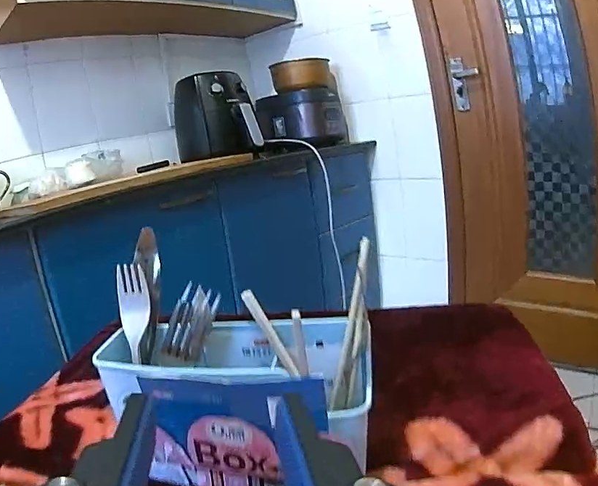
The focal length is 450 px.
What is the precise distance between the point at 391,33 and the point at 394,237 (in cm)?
76.4

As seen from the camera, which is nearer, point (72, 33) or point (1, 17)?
point (1, 17)

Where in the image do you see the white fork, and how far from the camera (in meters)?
(132, 305), 0.318 meters

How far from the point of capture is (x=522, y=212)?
53.81 inches

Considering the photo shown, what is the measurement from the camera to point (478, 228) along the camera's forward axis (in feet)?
4.838

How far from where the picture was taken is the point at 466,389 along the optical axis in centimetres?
38.2

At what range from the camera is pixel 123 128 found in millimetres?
1383

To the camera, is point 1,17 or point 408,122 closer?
point 1,17

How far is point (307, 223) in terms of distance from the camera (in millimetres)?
1360

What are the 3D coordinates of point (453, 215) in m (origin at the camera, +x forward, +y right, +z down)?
(1.518, 0.553, -0.105)

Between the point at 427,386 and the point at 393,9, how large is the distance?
1.431m

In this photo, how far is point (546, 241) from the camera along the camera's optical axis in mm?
1338

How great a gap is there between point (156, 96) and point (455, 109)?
3.411 feet

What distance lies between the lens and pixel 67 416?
39.5 cm

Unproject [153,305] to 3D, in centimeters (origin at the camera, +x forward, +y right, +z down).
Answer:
(32.2, -11.0, 4.7)

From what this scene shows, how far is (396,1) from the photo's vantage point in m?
1.406

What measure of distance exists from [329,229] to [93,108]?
0.865m

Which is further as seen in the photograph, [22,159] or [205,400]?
[22,159]
